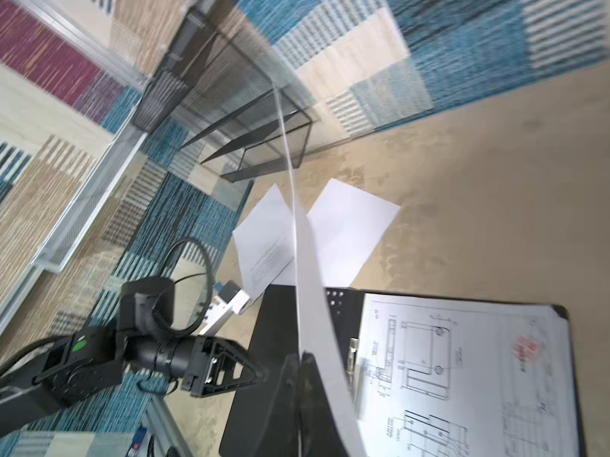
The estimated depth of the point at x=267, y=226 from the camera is 72 cm.
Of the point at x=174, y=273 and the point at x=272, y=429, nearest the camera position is the point at x=272, y=429.
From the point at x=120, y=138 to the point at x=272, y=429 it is 81 cm.
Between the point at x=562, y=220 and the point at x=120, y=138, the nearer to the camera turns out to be the point at x=562, y=220.
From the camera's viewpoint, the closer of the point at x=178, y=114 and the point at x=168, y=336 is the point at x=168, y=336.
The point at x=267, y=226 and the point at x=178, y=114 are 42 cm apart.
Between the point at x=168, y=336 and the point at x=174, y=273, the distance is 49 cm.
